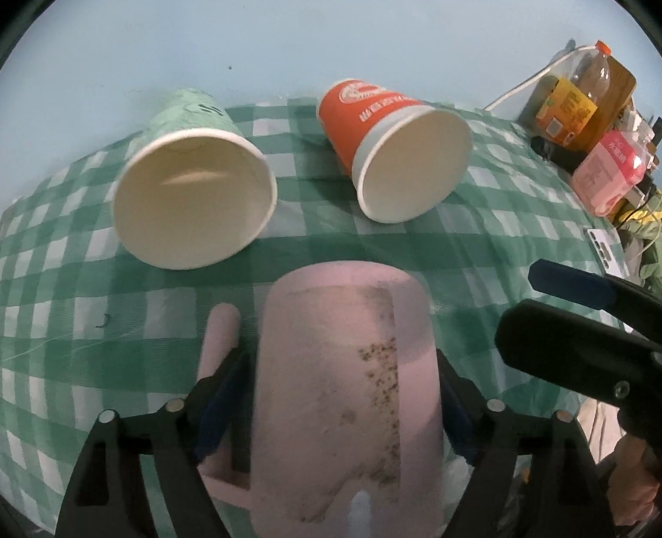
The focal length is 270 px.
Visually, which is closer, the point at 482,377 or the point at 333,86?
the point at 482,377

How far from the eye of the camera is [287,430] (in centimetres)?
6.1

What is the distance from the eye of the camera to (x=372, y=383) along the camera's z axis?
2.55 inches

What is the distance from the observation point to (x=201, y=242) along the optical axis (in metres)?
0.14

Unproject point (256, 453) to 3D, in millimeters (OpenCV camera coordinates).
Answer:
(-23, 55, 63)

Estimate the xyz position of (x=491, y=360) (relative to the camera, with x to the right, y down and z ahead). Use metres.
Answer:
(0.104, 0.058, 0.141)

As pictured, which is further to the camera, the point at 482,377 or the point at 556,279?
the point at 482,377

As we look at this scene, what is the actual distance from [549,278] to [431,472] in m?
0.12

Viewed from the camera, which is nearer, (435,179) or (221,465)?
(221,465)

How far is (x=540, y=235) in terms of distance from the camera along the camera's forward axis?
0.20 metres

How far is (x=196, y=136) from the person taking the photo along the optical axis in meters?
0.09

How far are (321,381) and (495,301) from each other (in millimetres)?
154

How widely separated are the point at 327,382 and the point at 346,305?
2.3 cm

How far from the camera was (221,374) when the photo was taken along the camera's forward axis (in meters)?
0.09

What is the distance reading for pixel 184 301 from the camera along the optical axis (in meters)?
0.14

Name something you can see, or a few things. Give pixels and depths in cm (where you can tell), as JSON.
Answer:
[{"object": "orange paper cup", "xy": [401, 148], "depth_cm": 13.6}, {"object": "pink package", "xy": [607, 174]}, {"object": "green paper cup", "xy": [189, 191]}, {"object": "phone", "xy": [603, 248]}, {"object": "pink mug", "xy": [345, 377], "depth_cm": 6.5}]

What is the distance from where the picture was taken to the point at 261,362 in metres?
0.08

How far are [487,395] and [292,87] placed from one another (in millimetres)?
334
